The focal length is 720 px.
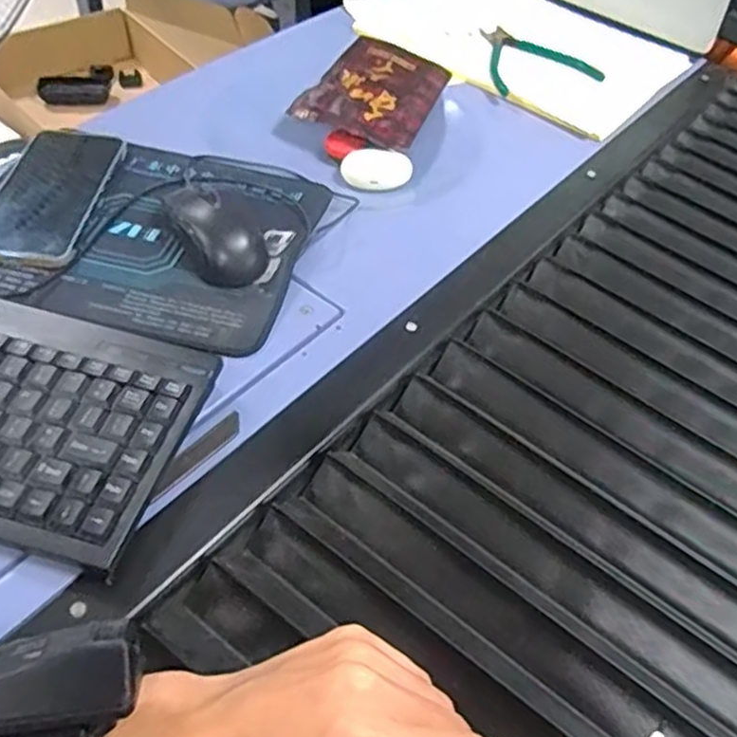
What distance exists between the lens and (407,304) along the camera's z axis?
53.3 cm

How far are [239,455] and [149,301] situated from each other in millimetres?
147

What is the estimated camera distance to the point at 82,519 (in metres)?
0.376

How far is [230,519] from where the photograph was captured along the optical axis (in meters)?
0.407

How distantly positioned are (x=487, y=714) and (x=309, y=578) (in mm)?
118

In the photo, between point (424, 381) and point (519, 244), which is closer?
point (424, 381)

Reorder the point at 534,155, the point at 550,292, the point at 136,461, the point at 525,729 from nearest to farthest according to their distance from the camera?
1. the point at 525,729
2. the point at 136,461
3. the point at 550,292
4. the point at 534,155

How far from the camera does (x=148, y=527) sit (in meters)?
0.401

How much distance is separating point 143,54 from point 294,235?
893 mm

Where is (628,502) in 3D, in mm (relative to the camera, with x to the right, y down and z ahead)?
(167, 86, 458)

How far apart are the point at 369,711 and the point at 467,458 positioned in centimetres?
22.6

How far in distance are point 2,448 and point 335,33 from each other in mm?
591

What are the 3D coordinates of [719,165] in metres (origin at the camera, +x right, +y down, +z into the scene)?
(0.345, -0.199, 0.706)

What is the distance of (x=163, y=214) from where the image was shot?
56.9cm

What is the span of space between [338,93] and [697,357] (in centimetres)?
40.8

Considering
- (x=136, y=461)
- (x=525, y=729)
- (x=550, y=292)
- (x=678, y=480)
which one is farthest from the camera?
(x=550, y=292)

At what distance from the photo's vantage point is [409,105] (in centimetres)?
70.3

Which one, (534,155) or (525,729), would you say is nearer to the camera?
(525,729)

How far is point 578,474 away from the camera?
46.8 cm

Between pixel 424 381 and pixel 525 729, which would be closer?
pixel 525 729

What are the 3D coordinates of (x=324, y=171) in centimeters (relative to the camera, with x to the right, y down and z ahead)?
(-4.1, -18.7, 69.6)

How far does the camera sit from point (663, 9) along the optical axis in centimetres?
81.8

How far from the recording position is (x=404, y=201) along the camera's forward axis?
64.7cm
